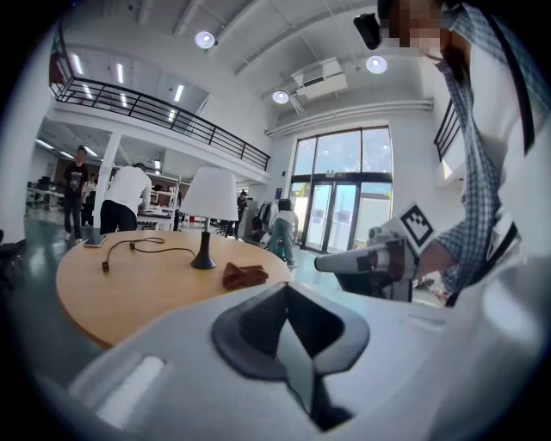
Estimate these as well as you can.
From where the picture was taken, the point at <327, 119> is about 3.34 metres away.
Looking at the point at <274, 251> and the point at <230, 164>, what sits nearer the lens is the point at <274, 251>.
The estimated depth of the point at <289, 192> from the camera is 4.63 metres.
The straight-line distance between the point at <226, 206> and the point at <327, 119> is 4.59 metres.
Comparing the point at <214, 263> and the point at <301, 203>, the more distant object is the point at <301, 203>.
